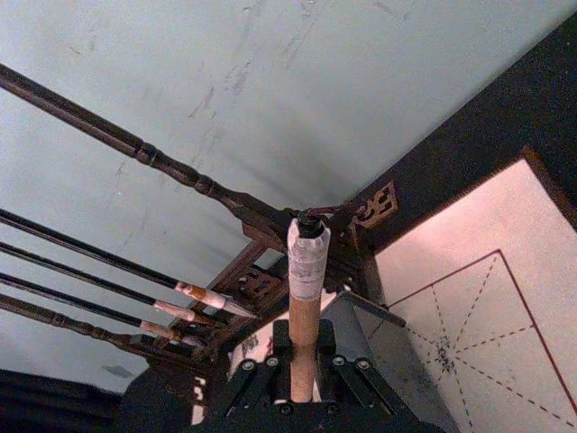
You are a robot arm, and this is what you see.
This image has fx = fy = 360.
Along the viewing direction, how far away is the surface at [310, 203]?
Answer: 0.406 m
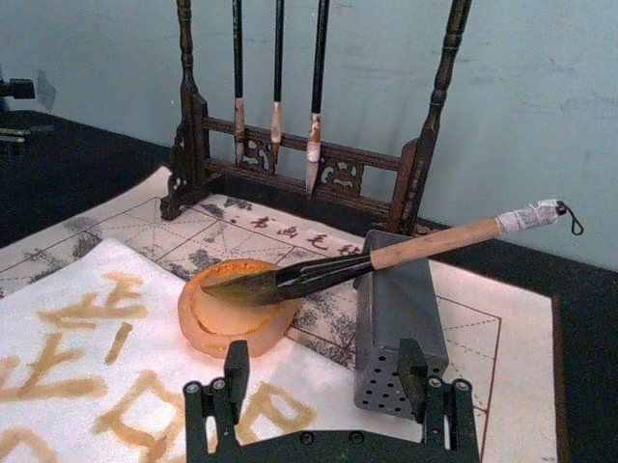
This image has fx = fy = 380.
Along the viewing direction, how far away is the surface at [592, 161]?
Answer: 0.366 m
